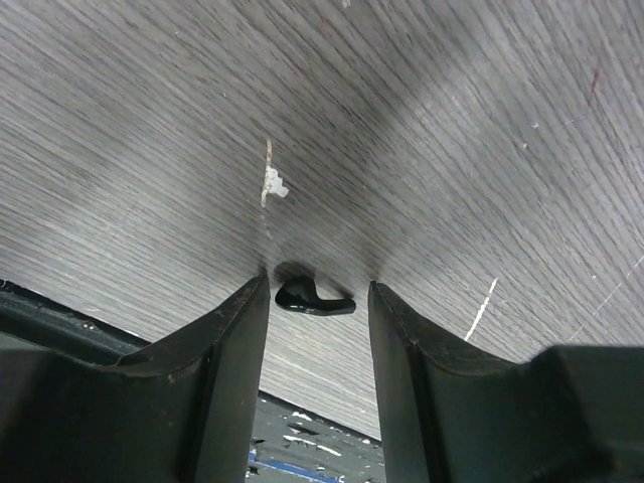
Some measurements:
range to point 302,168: 0.119 meters.
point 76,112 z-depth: 0.104 meters.
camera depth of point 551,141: 0.117 meters.
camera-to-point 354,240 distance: 0.139 meters.
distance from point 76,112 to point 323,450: 0.237 meters.
